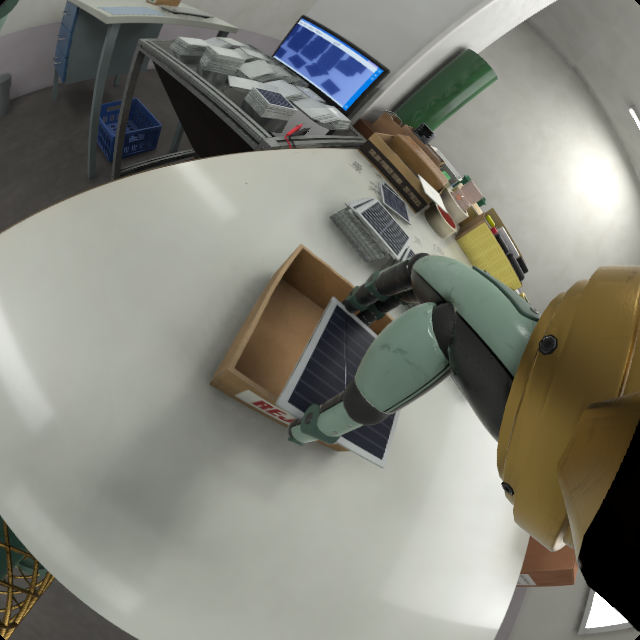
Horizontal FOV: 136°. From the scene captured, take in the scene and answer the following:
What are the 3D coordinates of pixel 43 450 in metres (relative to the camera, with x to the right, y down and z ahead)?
(-0.174, 0.082, 0.091)

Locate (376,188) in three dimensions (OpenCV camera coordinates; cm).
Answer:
(11.4, -26.6, 49.5)

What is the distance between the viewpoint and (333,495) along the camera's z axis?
199 millimetres

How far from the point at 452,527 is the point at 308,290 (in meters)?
0.367

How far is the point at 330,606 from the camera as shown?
0.143m

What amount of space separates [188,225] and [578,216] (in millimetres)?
3545

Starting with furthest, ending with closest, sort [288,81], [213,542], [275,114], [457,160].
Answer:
[457,160], [288,81], [275,114], [213,542]

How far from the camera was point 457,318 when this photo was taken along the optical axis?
67 mm

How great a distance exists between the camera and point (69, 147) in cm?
77.5

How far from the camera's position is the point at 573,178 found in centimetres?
167.2

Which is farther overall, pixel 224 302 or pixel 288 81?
pixel 288 81

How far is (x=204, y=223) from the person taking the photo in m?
0.231

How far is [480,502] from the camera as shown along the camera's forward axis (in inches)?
12.50

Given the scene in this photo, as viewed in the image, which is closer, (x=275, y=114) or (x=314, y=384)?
(x=314, y=384)

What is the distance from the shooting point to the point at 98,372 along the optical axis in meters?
0.136

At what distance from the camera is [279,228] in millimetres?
286

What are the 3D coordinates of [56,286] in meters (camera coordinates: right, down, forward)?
(-0.194, -0.025, 0.131)

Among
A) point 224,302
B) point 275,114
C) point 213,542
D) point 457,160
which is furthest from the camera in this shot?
point 457,160

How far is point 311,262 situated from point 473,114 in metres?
3.162

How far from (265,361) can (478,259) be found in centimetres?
71.2

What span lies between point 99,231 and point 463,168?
127.49 inches

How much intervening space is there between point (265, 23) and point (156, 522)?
11.811ft

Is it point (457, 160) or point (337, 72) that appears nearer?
point (337, 72)
